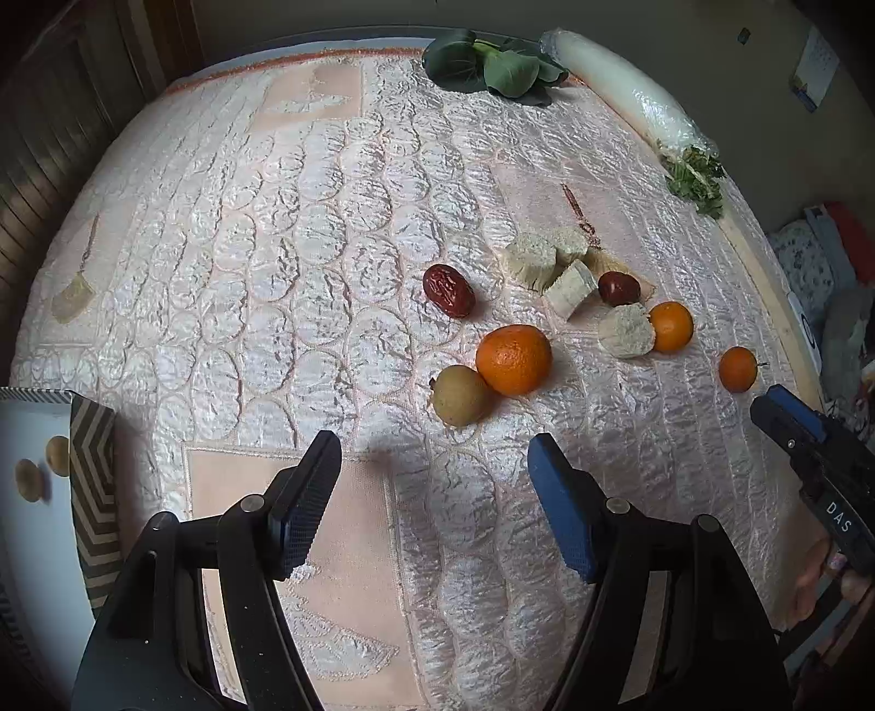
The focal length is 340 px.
[request] Does the wrinkled red date at (444, 285) measure wider than 3cm across?
[reply] no
[request] I'd like to know the width of the yellow-green round fruit at (463, 396).
[reply] roughly 2.3cm
[request] What's the camera's distance to the wrinkled red date at (444, 285)?
[reply] roughly 15.1cm
[request] Guess how far the yellow-green round fruit at (463, 396) is from the lens.
[reply] roughly 13.1cm
[request] how big is the wrinkled red date at (444, 285) lengthwise
[reply] roughly 2.8cm
